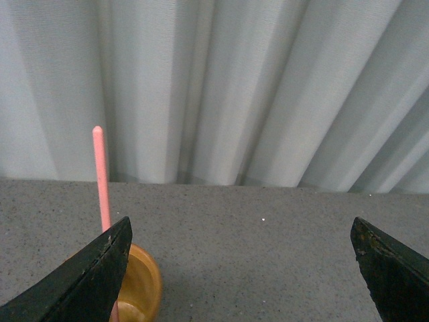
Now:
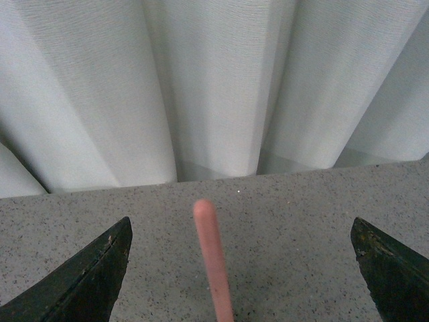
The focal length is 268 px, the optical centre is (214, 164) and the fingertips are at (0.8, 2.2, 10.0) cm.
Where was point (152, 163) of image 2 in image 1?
[89, 160]
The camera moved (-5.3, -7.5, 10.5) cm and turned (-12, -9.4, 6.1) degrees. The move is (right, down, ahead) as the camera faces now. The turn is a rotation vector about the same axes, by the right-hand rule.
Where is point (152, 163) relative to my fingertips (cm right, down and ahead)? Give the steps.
Match in image 1: (89, 160)
Lens distortion: small
Corrected for the turn = (89, 160) rotated by (12, 9.4, -6.1) degrees = (135, 115)
Shift in y = 115 − 163 = -48 px
Pixels from centre = 115 − 164 = -49 px
Depth = (focal length × move down − pixels from centre × move ahead) ÷ shift = (268 × (-7.5) − (-49) × 10.5) ÷ (-48) = (-2010 − (-514.5)) ÷ (-48) = -1495.5 ÷ (-48) = 31.2 cm
Right of the camera = (x − centre x) × depth ÷ focal length = (152 − 214) × 31.2 ÷ 268 = -7.2 cm
Down from the camera = (y − centre y) × depth ÷ focal length = (163 − 164) × 31.2 ÷ 268 = -0.1 cm
From the fingertips = (right, down, depth) − fingertips = (-7.2, -0.1, 31.2) − (0.8, 2.2, 10.0) = (-8.0, -2.3, 21.2) cm
If I closed now, would that point be between the fingertips? no
